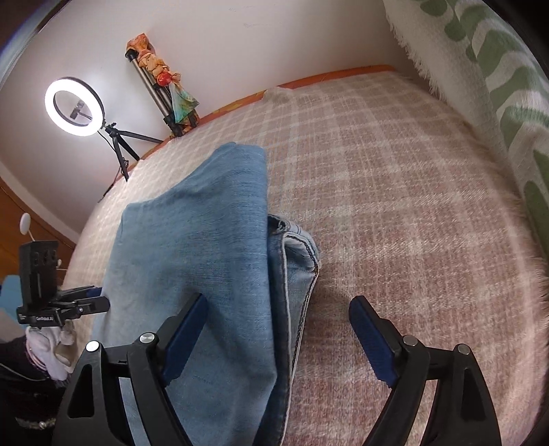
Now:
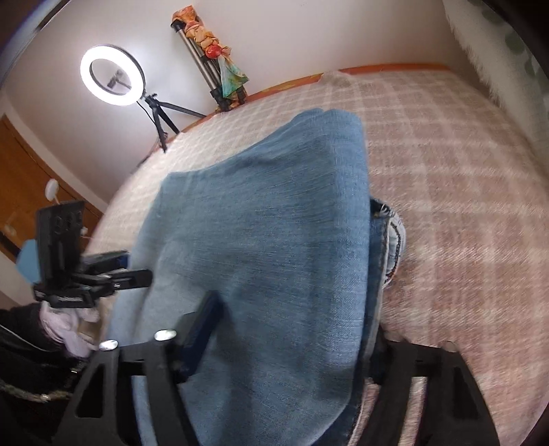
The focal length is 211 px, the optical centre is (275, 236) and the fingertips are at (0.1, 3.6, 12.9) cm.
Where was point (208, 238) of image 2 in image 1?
[157, 259]
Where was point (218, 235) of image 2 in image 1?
[163, 256]
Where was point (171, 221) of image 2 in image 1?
[129, 248]
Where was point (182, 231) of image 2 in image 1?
[138, 255]
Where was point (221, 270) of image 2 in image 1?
[165, 284]
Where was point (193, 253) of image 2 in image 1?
[147, 274]
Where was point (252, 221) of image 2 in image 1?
[185, 244]
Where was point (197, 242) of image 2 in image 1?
[149, 263]
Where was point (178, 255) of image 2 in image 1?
[136, 276]
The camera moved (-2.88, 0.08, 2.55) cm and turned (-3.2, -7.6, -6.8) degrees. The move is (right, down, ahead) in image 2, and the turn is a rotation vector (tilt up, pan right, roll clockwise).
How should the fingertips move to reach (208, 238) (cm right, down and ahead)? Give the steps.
In image 1: (157, 259)
Lens distortion: too large to triangulate
Depth ≈ 14.0 cm
Right of the camera ≈ -4.6 cm
Down from the camera ≈ 0.1 cm
From the fingertips = (right, down, depth) - fingertips = (-4.6, 0.1, 14.0) - (0.1, 3.6, 12.9) = (-4.7, -3.5, 1.1) cm
Would closing now pinch that exact spot? no
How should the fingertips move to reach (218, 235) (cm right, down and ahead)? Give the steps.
In image 1: (163, 256)
Lens distortion: too large to triangulate
Depth ≈ 13.4 cm
Right of the camera = (x - centre x) * depth / focal length = (218 - 275) * 13.4 / 211 = -3.6 cm
Down from the camera = (y - centre y) * depth / focal length = (235 - 236) * 13.4 / 211 = -0.1 cm
From the fingertips = (right, down, depth) - fingertips = (-3.6, -0.1, 13.4) - (0.1, 3.6, 12.9) = (-3.7, -3.7, 0.5) cm
Would closing now pinch that exact spot? no
